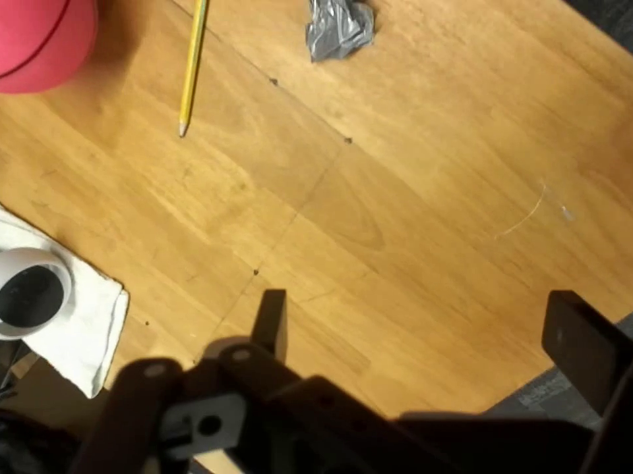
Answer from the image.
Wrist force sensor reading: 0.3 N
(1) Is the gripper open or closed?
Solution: Open
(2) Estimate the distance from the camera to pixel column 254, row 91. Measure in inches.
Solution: 14.3
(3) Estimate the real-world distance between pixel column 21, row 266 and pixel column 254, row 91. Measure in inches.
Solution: 11.2
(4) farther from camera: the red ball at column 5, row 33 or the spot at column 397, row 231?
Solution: spot at column 397, row 231
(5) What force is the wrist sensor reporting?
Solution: The wrist sensor is reporting a force of 0.3 N.
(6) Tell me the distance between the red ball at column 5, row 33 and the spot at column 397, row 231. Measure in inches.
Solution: 11.1
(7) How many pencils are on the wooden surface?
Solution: One
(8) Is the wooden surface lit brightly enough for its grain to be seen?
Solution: Yes, it is well lit
